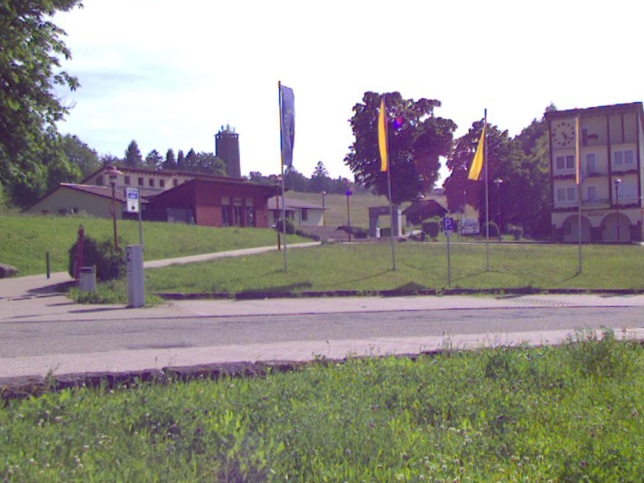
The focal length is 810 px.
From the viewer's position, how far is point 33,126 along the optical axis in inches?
1198

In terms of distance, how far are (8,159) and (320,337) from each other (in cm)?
1766

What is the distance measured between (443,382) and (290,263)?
85.2 ft

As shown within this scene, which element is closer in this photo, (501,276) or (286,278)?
(286,278)

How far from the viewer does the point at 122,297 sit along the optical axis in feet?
71.2

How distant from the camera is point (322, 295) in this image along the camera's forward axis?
2792 centimetres

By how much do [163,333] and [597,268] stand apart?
28.2m

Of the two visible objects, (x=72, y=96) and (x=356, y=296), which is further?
(x=72, y=96)

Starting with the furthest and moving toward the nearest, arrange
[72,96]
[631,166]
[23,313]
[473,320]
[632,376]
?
[631,166] > [72,96] > [473,320] > [23,313] > [632,376]

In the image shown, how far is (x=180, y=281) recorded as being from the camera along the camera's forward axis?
27473mm

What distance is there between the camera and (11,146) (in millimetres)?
29825

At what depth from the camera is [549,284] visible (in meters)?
33.8

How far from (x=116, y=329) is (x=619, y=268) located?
29.6 m

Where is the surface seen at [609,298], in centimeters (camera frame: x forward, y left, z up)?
(2943, -1028, -197)

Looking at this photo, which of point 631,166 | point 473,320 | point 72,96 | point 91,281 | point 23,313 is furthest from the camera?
point 631,166

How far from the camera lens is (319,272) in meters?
31.6

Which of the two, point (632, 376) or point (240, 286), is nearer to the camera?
point (632, 376)

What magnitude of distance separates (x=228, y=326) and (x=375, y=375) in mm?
10452

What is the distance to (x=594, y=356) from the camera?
780 centimetres

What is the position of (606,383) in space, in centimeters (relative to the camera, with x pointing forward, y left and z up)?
(706, -244, -117)

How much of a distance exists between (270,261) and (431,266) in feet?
23.3

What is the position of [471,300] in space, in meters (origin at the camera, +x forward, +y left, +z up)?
(26.72, -4.86, -1.89)

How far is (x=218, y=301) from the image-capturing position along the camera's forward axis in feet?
81.1
